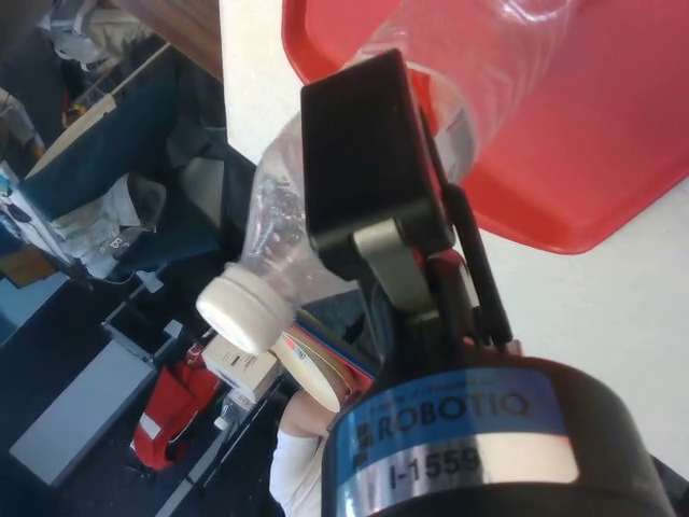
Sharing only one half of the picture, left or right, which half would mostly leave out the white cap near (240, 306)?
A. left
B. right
B
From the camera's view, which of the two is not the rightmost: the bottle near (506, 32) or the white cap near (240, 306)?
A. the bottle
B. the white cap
B
